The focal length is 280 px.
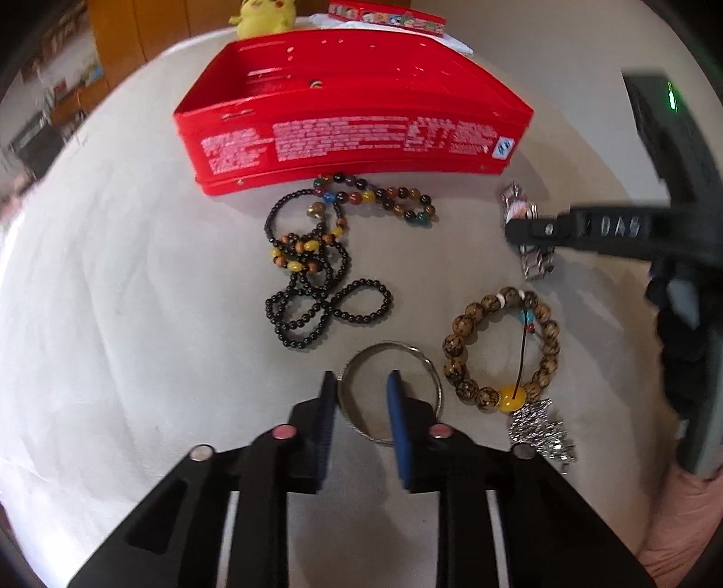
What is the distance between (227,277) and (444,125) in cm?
16.4

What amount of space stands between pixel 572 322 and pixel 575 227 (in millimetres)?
83

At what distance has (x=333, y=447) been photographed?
112 millimetres

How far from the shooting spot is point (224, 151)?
0.434 feet

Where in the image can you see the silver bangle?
[340, 395]

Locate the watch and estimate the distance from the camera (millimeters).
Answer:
(517, 210), 163 millimeters

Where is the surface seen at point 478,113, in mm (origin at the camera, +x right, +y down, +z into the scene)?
(77, -129, 138)

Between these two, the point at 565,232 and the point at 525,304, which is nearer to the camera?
the point at 565,232

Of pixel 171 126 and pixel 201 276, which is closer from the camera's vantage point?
pixel 201 276

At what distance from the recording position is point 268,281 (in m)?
0.140

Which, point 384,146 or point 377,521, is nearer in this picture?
point 377,521

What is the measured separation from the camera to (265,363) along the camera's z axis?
0.124m

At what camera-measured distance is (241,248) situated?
0.147 m

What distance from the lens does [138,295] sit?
12.8 centimetres

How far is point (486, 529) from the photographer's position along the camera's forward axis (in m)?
0.040

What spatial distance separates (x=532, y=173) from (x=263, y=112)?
9.47 inches

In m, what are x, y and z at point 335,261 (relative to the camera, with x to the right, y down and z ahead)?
(-0.014, -0.025, 0.149)

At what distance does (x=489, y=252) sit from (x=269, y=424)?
0.161 m

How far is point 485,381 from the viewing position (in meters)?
0.130
